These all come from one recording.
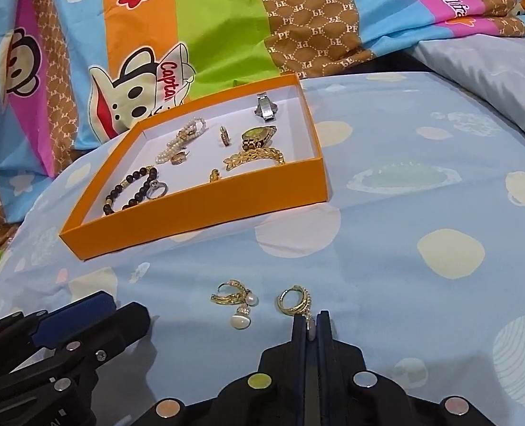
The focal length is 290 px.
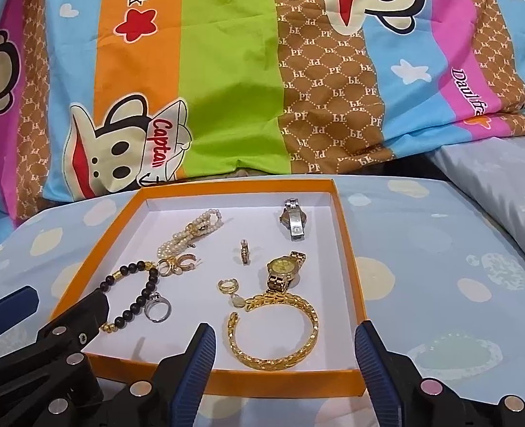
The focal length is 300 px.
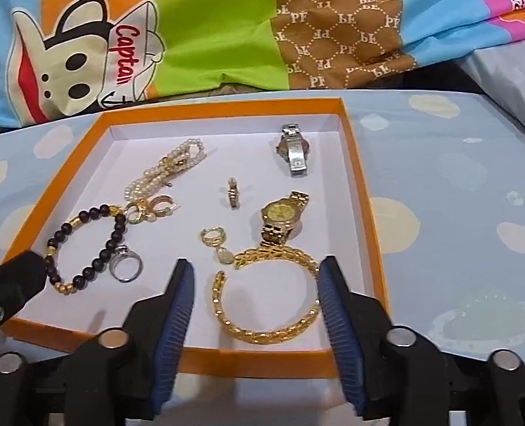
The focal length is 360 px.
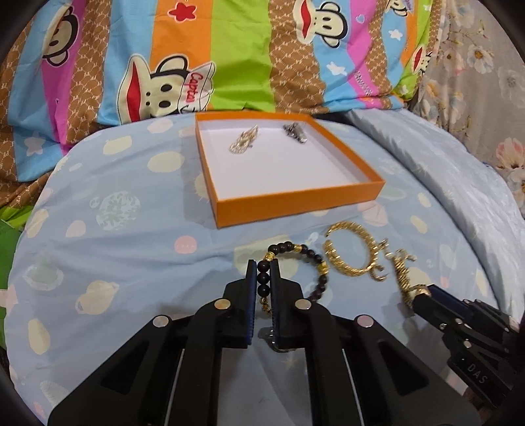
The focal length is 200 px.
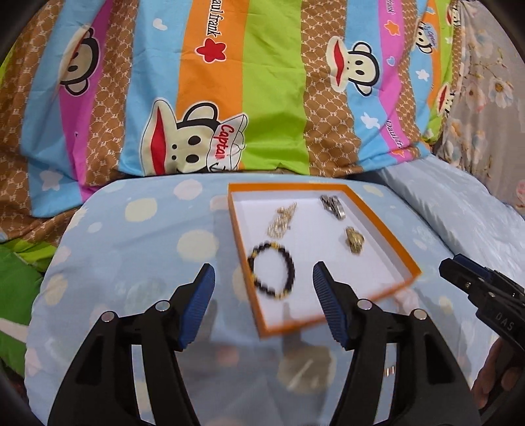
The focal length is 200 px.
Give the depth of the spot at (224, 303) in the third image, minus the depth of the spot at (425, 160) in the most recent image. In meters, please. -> -0.402 m
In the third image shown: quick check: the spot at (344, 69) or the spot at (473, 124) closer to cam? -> the spot at (473, 124)
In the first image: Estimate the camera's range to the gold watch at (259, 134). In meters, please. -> 0.243 m
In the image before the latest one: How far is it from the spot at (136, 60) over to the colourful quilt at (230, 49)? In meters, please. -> 0.202 m
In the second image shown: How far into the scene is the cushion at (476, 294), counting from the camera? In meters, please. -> 0.181 m
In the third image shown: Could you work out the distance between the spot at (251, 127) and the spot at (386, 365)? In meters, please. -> 0.239 m
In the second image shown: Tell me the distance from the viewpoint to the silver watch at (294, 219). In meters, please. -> 0.263 m
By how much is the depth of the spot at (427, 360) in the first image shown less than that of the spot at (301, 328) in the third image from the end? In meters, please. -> 0.080 m
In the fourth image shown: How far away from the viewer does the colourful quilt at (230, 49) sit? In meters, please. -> 0.332 m
